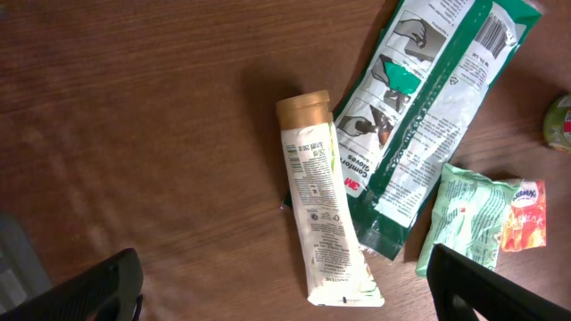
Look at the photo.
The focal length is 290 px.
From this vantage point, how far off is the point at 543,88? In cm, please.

32.7

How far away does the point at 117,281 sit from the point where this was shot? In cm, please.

8.1

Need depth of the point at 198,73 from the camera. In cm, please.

26.7

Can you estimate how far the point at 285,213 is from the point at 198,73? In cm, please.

15.9

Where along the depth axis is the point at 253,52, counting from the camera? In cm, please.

27.3

